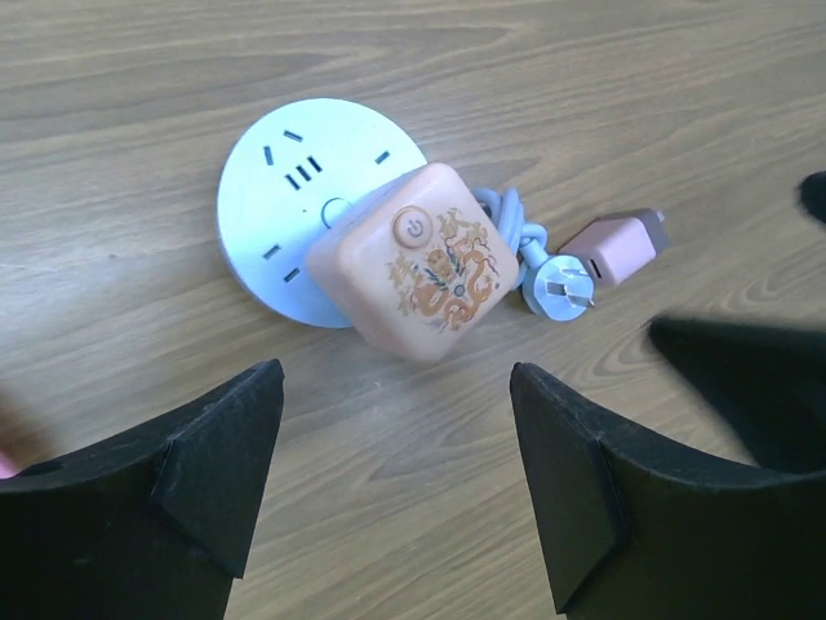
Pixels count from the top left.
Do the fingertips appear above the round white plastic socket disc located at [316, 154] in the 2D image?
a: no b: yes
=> a
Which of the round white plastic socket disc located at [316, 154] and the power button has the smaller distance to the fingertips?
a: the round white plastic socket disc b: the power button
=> b
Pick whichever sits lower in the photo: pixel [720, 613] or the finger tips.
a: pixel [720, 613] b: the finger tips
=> a
